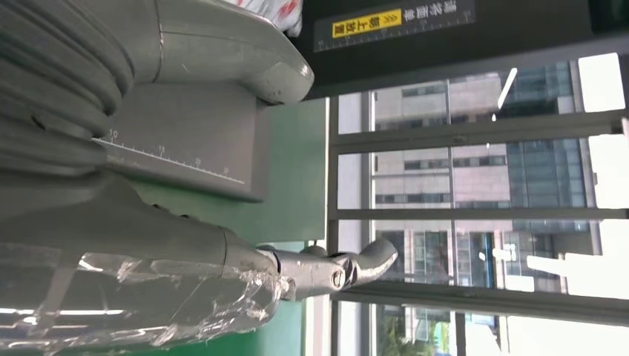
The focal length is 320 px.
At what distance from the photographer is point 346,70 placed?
0.443 m

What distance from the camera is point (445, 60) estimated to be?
397 millimetres

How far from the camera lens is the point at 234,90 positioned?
436mm
